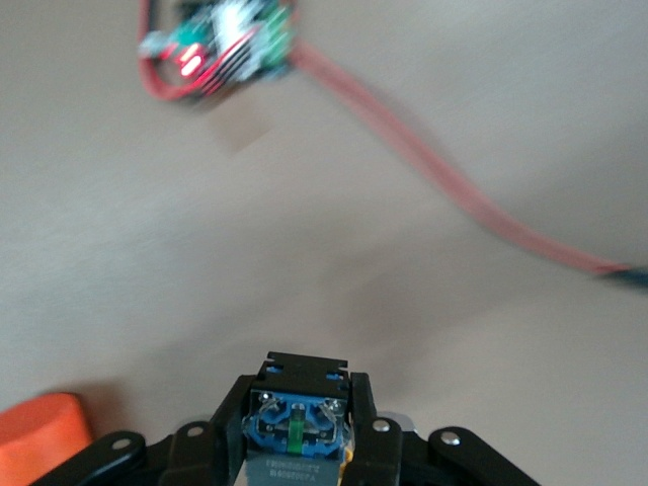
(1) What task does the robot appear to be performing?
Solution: Possibly approaching an object; the task is unclear
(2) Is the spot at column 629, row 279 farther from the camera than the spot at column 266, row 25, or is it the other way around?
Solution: the spot at column 629, row 279
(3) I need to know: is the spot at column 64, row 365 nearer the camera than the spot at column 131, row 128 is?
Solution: nope
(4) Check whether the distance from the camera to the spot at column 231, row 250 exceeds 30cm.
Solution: nope
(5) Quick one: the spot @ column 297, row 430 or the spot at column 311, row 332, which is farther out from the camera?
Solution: the spot at column 311, row 332
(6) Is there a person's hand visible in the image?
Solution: No
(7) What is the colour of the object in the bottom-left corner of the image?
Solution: Orange
